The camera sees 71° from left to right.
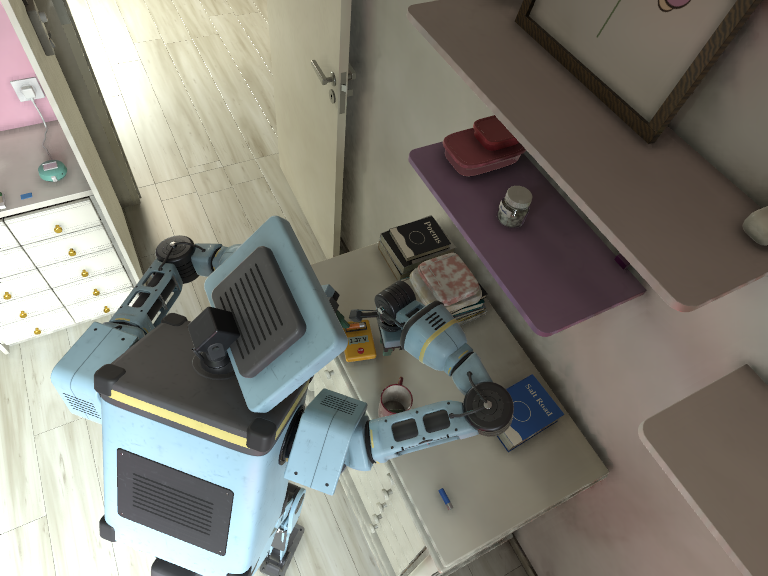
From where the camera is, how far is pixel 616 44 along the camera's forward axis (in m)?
0.90

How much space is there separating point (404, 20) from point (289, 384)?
3.857 feet

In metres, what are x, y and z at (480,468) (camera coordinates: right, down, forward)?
(0.239, 0.447, 1.328)

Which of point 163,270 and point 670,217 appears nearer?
point 670,217

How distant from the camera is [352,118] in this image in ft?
7.12

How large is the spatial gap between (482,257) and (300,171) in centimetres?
185.0

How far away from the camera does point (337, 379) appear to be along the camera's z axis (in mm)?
1708

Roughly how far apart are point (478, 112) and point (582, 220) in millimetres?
424

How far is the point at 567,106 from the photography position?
0.92 meters

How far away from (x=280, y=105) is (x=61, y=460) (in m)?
1.86

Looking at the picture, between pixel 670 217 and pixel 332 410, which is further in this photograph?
pixel 332 410

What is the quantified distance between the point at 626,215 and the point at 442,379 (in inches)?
31.00

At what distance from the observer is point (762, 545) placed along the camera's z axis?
0.76m

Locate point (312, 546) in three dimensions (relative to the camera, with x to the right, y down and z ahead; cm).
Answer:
(-27.0, 97.5, 202.2)

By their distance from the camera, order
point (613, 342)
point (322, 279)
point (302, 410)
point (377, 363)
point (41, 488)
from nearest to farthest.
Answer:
point (302, 410)
point (613, 342)
point (377, 363)
point (322, 279)
point (41, 488)

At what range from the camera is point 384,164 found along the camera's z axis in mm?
2035

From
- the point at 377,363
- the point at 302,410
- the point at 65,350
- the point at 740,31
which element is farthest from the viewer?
the point at 65,350

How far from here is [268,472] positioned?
3.306ft

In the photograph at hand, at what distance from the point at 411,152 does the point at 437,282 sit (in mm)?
375

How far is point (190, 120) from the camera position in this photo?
3324mm

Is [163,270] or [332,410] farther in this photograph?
[163,270]

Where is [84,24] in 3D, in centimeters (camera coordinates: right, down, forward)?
(-211.8, -186.4, 379.3)

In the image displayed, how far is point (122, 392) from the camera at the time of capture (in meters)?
0.95
